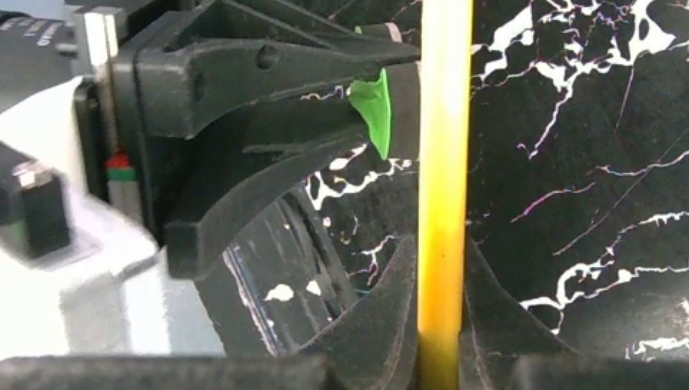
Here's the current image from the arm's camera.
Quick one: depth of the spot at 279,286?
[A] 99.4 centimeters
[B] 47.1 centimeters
B
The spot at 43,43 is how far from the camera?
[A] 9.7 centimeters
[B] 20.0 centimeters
B
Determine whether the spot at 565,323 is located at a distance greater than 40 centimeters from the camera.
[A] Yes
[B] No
B
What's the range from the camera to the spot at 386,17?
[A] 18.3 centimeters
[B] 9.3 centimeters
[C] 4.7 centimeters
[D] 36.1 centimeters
D
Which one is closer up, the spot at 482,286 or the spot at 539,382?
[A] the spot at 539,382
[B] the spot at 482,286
A
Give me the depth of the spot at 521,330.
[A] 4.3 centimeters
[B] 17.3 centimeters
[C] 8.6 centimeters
C
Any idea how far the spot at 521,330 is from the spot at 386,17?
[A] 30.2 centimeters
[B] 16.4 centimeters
A
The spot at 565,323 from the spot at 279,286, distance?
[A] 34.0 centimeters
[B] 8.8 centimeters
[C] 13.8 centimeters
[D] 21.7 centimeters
D
